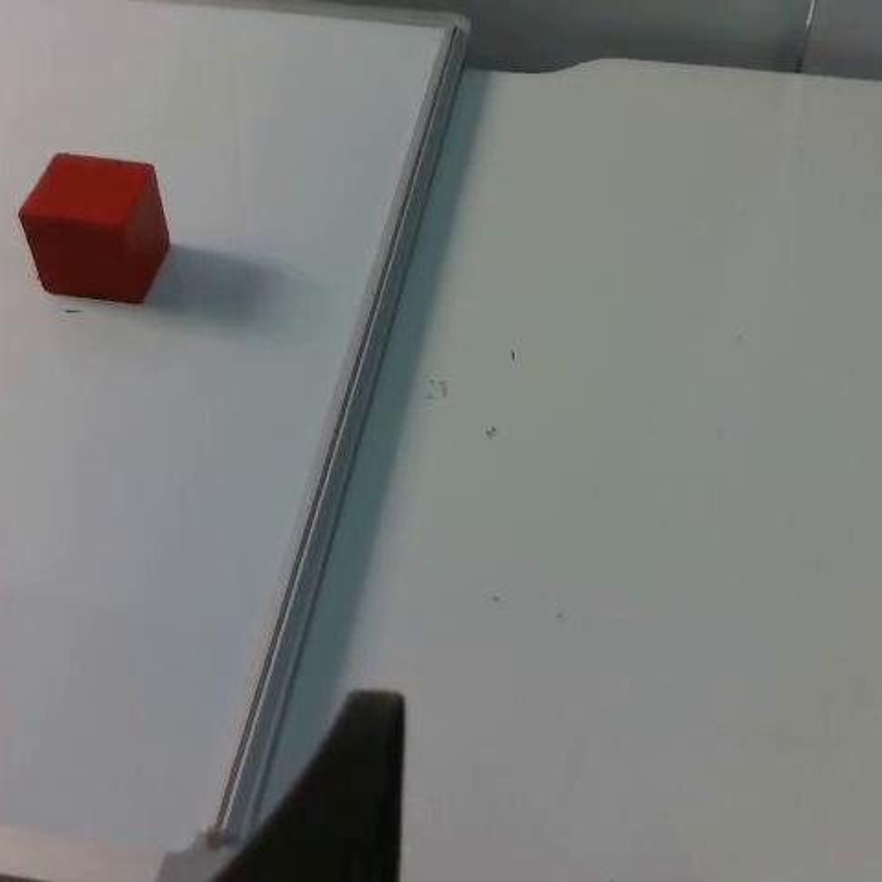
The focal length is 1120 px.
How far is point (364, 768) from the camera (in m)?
0.096
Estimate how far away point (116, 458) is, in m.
0.497
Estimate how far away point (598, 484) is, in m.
0.497
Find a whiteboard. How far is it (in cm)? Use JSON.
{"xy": [131, 449], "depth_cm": 50.0}
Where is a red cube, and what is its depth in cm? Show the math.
Pixel: (94, 221)
Endpoints: (21, 219), (167, 236)
Span in the image = √((167 − 21)² + (236 − 219)²) = 147 px
Physical span ≈ 7.2 cm
Depth = focal length × physical span ÷ span in the image = 1120 × 7.2 ÷ 147 = 54.9 cm
